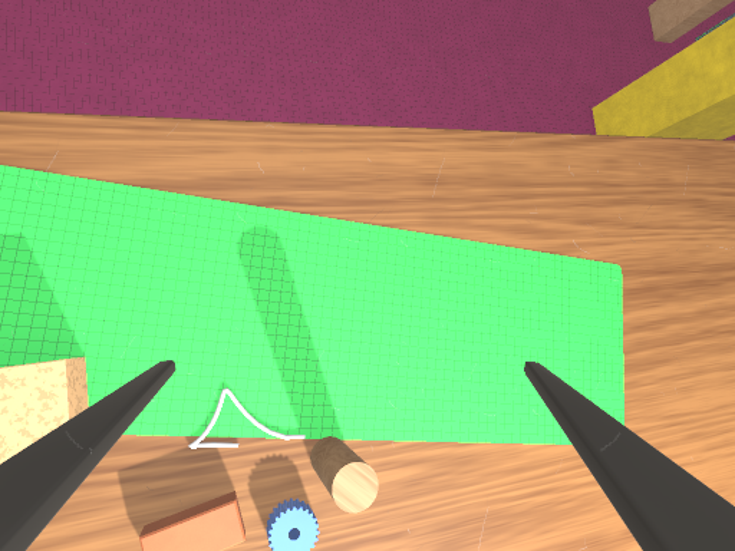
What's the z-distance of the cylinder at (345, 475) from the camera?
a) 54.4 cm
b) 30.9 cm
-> b) 30.9 cm
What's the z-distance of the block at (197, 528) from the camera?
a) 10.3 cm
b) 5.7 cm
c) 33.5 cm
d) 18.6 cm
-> c) 33.5 cm
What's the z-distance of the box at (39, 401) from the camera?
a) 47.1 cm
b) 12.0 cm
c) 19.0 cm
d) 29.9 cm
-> d) 29.9 cm
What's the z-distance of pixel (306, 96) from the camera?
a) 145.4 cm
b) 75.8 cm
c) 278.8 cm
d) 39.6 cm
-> a) 145.4 cm
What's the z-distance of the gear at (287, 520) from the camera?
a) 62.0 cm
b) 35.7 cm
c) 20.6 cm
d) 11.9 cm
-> b) 35.7 cm
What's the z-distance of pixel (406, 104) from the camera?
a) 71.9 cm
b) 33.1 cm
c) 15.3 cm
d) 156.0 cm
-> d) 156.0 cm
